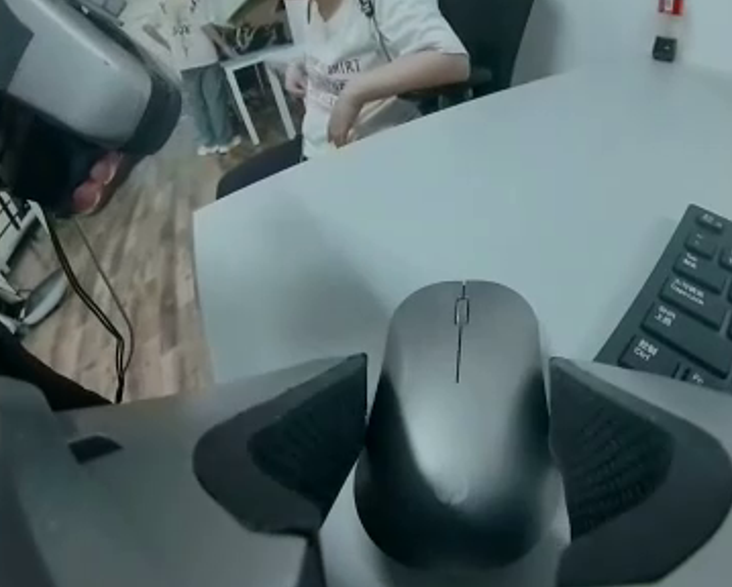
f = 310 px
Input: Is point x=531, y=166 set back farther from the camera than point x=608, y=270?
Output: Yes
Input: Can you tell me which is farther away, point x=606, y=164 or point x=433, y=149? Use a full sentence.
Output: Of the two, point x=606, y=164 and point x=433, y=149, the farther is point x=433, y=149.
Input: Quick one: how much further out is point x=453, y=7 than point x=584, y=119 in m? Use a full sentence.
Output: The depth of point x=453, y=7 minus the depth of point x=584, y=119 comes out to 0.489m.
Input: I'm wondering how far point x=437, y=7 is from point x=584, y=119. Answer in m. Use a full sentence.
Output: Measured point to point, point x=584, y=119 and point x=437, y=7 are 1.066m apart.
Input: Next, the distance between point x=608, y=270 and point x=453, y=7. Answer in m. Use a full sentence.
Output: From point x=608, y=270 to point x=453, y=7 it is 1.131m.
